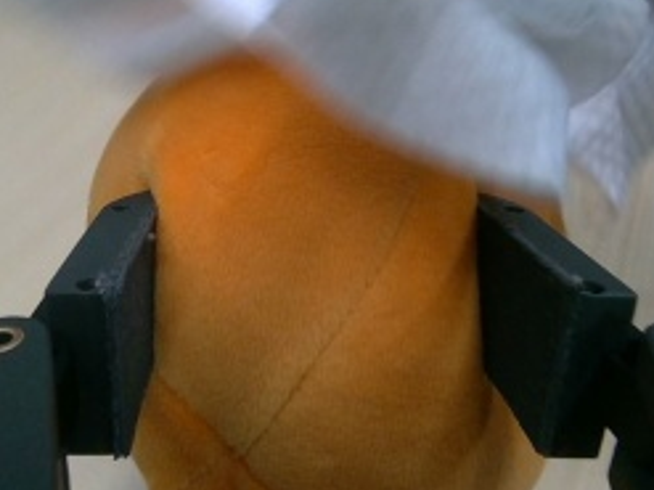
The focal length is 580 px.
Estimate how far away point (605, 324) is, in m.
0.07
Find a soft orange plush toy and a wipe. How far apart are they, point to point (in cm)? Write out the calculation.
Soft orange plush toy: at (324, 406), depth ≈ 7.8 cm
Wipe: at (459, 6), depth ≈ 8.9 cm
Offset in the image plane ≈ 6.2 cm
Depth offset = 8.9 - 7.8 = 1.1 cm
Total distance = √(offset in the image plane² + depth offset²) = √(6.2² + 1.1²) = 6.3 cm
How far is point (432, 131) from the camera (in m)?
0.09
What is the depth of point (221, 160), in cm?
8.8
